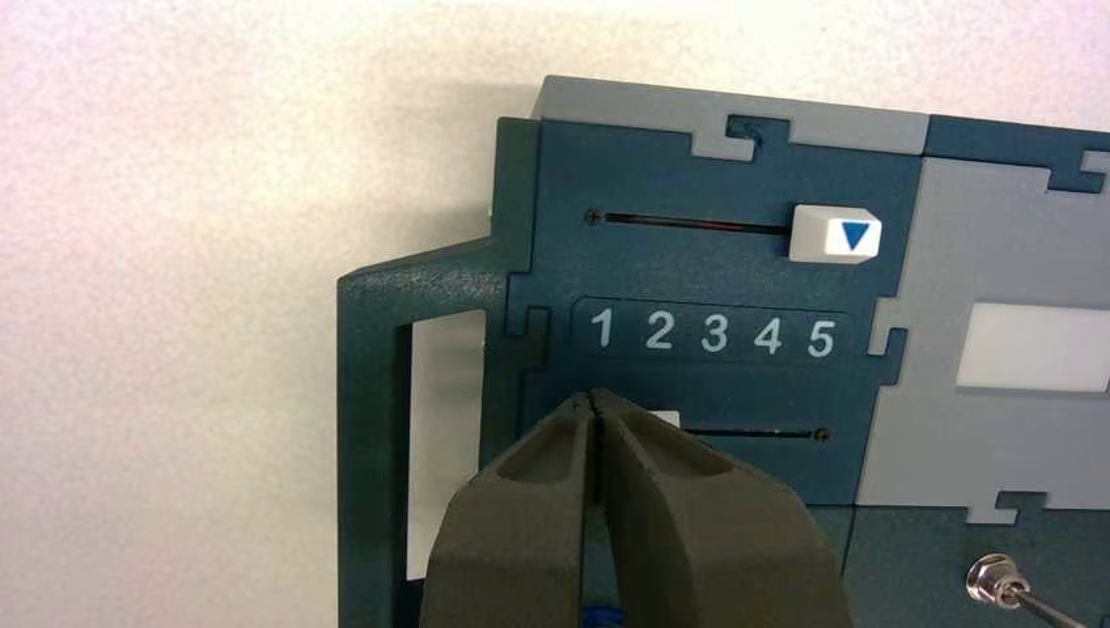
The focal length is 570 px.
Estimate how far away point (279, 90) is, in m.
0.21
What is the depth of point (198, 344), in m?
0.22
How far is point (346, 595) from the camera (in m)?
0.15
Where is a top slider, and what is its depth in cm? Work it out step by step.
Location: (835, 236)
Endpoints: (833, 261), (837, 206)
Apparent span = √((837 − 833)² + (261 − 206)²) = 55 px
Actual span ≈ 1.3 cm
Distance from the camera = focal length × actual span / apparent span = 570 × 1.3 / 55 = 13.5 cm
